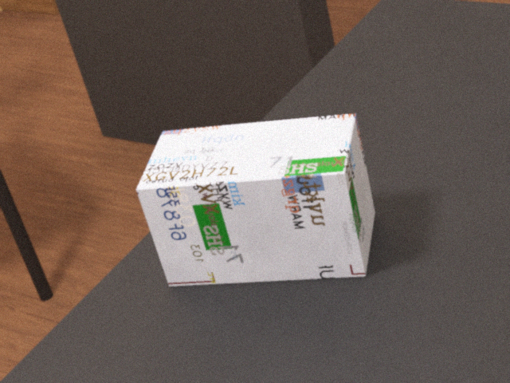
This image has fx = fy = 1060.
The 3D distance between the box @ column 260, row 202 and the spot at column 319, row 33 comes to 5.1 feet.
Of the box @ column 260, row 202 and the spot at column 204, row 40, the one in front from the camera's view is the box @ column 260, row 202.
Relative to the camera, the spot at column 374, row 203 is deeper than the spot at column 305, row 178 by 0.3 feet.
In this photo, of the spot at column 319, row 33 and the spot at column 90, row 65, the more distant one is the spot at column 90, row 65.
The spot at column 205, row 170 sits 2.0 feet from the camera.
